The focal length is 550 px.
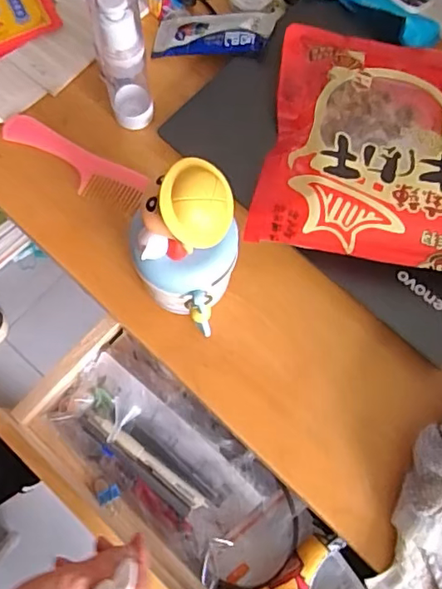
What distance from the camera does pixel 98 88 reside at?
56.0cm

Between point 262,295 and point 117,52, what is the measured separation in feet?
0.79

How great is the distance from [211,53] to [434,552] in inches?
19.39

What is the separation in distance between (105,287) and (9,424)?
15.4 centimetres

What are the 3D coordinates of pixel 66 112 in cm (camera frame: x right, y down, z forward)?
(-15.8, -18.7, 54.7)

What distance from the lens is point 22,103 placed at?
545mm

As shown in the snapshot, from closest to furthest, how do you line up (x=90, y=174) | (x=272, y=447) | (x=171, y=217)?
(x=171, y=217) < (x=272, y=447) < (x=90, y=174)

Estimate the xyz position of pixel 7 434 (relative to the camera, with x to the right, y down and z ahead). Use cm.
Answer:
(-19.4, 12.7, 49.9)

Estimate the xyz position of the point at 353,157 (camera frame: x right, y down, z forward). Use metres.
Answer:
(0.116, -0.120, 0.477)

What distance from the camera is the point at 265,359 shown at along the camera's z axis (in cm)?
48.4

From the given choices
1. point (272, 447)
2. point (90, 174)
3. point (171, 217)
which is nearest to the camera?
point (171, 217)

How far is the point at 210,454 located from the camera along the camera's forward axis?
0.54 metres

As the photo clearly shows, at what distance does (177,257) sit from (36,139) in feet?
0.81

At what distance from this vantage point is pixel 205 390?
1.569ft

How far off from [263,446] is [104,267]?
0.691 ft

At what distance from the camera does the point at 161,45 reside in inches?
22.29

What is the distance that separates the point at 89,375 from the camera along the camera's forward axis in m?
0.57

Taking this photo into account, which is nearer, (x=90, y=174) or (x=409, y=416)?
(x=409, y=416)

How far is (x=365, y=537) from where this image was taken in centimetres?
45.2

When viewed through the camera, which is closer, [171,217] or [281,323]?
[171,217]

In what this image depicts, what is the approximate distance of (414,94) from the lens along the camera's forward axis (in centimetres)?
50.7

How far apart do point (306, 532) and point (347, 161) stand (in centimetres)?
33.8

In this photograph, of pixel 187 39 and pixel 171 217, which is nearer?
pixel 171 217
